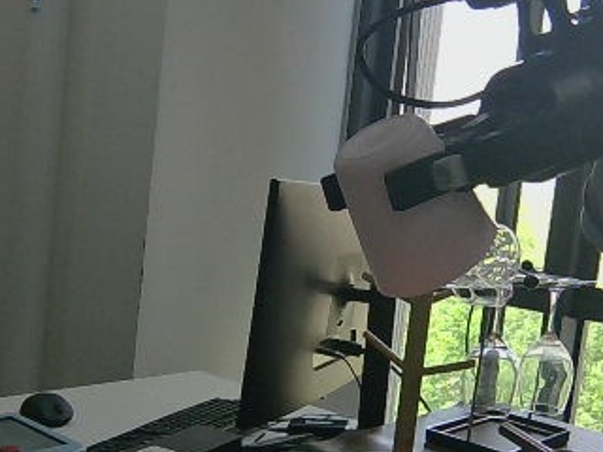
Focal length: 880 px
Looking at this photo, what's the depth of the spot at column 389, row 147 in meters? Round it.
0.5 metres.
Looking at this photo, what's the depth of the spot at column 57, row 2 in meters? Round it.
2.7 metres.
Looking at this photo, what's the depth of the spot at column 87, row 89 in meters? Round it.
2.7 metres.
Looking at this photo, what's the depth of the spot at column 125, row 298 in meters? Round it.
2.6 metres.
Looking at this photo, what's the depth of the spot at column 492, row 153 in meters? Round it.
0.5 metres.
